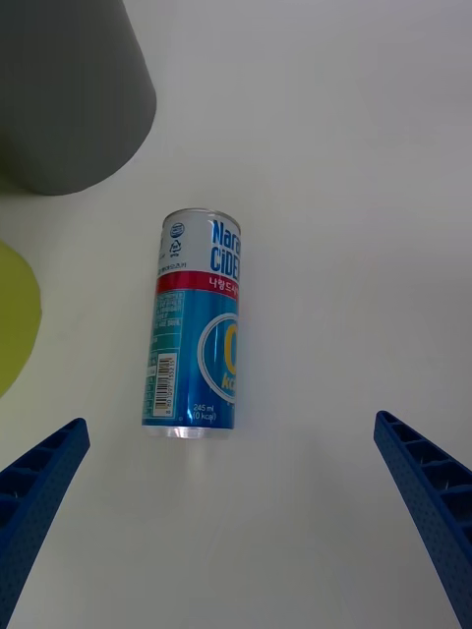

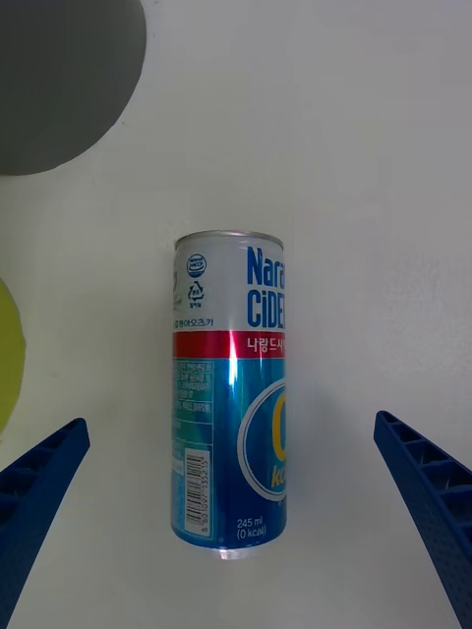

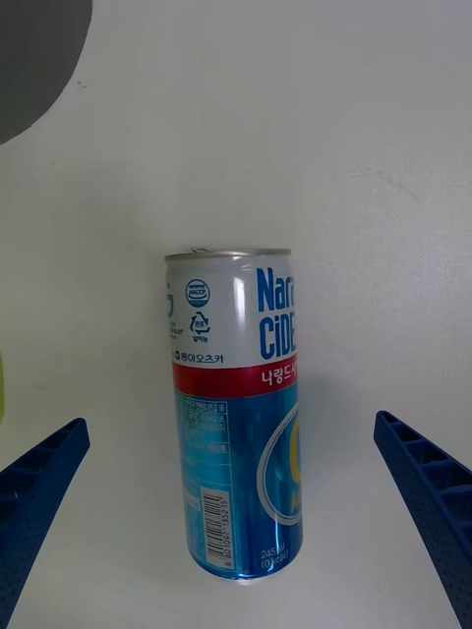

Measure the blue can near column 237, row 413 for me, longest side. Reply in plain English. Judging from the image, the blue can near column 237, row 413 is about 12.8 cm long.
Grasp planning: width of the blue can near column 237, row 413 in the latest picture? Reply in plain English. The blue can near column 237, row 413 in the latest picture is roughly 4.9 cm across.
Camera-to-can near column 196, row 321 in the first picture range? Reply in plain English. The camera depth at the can near column 196, row 321 in the first picture is 21.4 cm.
